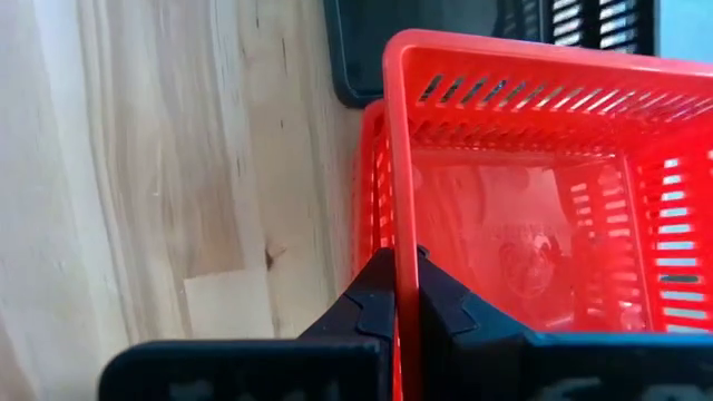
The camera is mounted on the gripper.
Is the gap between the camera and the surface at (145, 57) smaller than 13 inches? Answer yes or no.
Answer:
yes
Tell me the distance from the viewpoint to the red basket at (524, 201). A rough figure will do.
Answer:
about 7 inches
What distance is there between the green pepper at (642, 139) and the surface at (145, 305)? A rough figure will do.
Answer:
no green pepper visible
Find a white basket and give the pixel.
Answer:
not in this picture
